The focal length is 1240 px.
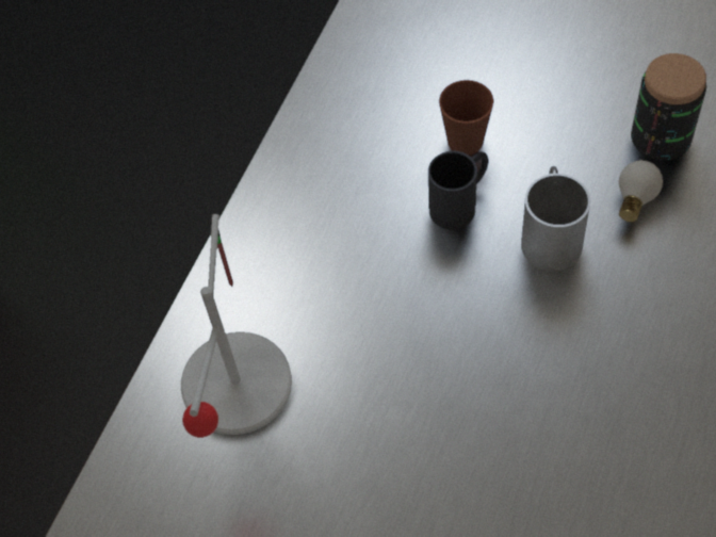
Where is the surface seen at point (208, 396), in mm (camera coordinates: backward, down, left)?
(-1577, 164, 191)

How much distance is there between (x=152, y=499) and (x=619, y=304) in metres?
0.649

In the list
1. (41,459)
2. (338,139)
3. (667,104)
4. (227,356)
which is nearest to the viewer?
(227,356)

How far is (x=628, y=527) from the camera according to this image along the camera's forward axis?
1.471 metres

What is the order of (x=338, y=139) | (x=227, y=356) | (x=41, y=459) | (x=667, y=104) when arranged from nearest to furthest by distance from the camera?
(x=227, y=356), (x=667, y=104), (x=338, y=139), (x=41, y=459)

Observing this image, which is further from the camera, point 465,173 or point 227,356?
point 465,173

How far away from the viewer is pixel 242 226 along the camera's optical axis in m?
1.725

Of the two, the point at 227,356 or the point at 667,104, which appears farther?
the point at 667,104

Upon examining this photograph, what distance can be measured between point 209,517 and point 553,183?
61.3cm

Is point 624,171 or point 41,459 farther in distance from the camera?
point 41,459

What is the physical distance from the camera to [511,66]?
1842mm

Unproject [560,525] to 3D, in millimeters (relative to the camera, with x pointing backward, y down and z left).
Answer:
(-1477, 306, -241)

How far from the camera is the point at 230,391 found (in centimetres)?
157.9

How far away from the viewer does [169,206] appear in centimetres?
279.2

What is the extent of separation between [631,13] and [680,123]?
29.2cm

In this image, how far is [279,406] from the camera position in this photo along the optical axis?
1.565m

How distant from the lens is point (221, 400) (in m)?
1.573

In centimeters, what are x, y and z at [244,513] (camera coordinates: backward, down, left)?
(-150.8, 29.9, 13.9)

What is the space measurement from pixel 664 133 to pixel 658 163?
0.066 metres

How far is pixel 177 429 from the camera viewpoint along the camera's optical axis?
61.85 inches

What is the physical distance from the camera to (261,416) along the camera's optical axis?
1.558 metres

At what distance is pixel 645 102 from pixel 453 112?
26.6 centimetres

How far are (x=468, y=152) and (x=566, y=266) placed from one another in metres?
0.227
